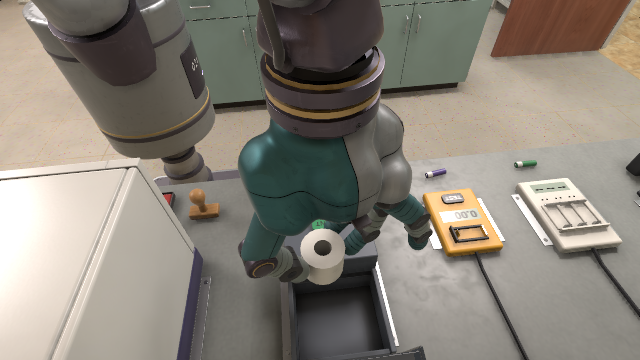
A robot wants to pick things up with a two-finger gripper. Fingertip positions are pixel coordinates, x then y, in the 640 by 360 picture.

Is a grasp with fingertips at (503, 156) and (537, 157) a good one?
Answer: No

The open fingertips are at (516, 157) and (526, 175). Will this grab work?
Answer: Yes

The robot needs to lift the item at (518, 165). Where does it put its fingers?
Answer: [[509, 166], [543, 165]]

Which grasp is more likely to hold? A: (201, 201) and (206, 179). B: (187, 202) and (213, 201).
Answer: B

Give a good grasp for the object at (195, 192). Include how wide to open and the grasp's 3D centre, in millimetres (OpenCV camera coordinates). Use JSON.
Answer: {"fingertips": [[182, 205], [217, 199]], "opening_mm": 72, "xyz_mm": [-248, 46, 661]}

